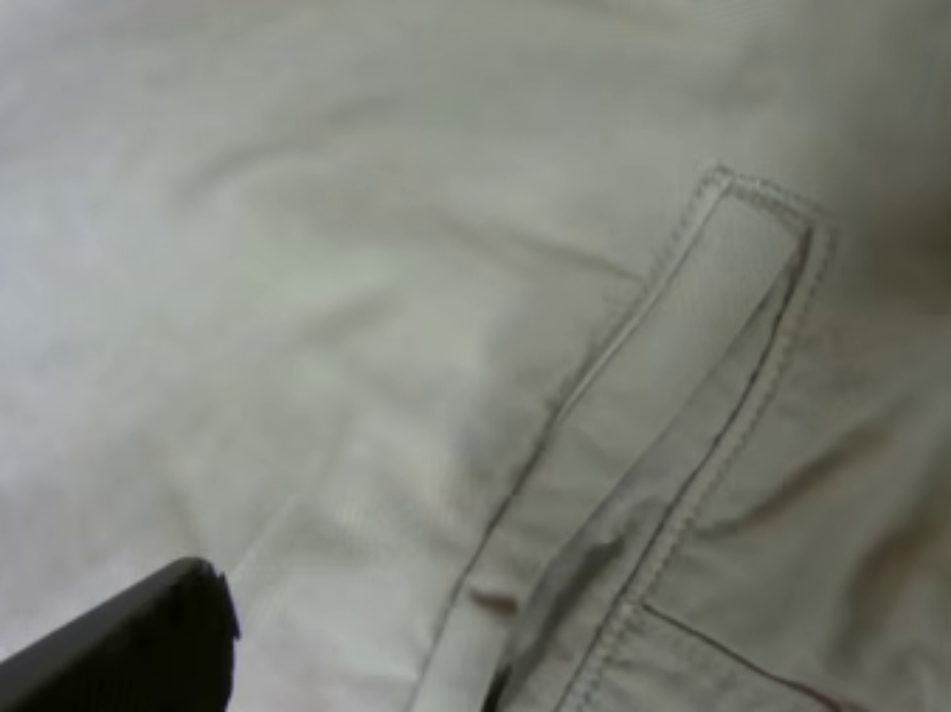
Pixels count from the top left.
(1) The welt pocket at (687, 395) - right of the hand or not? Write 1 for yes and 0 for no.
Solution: 1
